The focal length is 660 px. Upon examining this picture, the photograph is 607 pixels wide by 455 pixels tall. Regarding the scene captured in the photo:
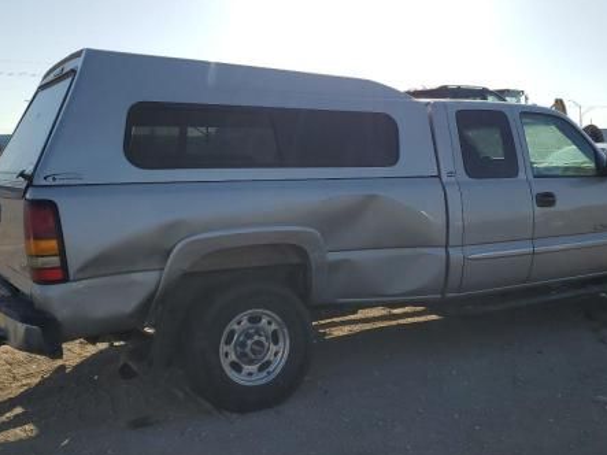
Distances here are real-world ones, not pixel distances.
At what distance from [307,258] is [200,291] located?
2.44 ft

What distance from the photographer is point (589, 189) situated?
19.0 feet

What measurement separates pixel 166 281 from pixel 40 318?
2.35 feet

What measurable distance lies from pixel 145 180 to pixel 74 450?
1.62m

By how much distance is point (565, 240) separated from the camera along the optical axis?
5.64m

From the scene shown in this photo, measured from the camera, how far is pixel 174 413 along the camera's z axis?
14.2ft

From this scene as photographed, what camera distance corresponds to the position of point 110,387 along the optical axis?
15.7 ft

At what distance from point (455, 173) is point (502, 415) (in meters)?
1.85

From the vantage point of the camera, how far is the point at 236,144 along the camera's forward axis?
4.27m

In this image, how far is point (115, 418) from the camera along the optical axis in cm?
426

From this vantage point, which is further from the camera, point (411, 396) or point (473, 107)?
point (473, 107)

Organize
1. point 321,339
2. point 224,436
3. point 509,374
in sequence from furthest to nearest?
1. point 321,339
2. point 509,374
3. point 224,436

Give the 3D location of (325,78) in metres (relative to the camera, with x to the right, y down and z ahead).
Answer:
(0.16, -1.04, 4.67)

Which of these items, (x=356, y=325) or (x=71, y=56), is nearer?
(x=71, y=56)

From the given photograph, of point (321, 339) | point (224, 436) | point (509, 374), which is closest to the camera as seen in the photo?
point (224, 436)

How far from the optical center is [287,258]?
4.41 metres

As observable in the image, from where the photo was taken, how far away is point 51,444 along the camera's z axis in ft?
12.9

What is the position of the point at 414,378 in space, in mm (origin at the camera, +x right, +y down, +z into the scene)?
(828, 1130, 4849)

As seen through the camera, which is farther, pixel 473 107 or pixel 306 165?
pixel 473 107

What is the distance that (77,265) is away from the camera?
3.74 metres

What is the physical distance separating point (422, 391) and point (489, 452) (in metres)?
0.98

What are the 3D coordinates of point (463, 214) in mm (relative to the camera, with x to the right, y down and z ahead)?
(1224, -100, 4988)

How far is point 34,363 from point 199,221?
2240mm
